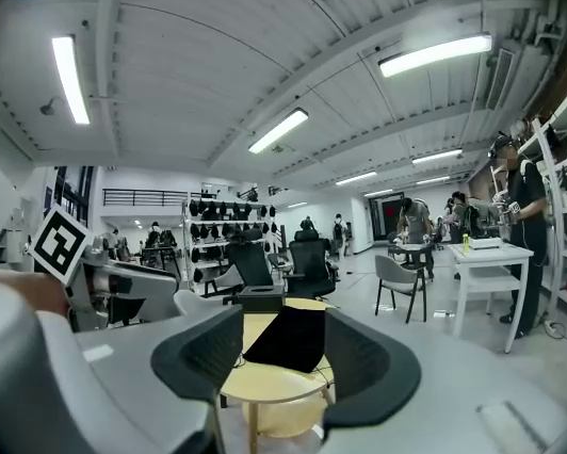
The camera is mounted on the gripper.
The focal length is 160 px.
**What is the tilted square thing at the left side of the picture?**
It is a black and white printed marker with a blocky pattern.

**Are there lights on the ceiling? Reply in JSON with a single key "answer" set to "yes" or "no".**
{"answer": "yes"}

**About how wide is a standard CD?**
A standard CD is about 12 centimetres across.

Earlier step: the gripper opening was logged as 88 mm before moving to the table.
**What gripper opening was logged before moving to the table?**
The gripper opening was logged as 88 mm.

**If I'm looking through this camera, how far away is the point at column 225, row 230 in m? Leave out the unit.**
2.94

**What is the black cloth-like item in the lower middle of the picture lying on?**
On a round, pale yellow table

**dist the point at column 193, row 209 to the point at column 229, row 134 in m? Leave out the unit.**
1.44

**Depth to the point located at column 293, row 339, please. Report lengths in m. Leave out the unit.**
0.45

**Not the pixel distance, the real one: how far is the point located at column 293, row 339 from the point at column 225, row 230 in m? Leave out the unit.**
2.76

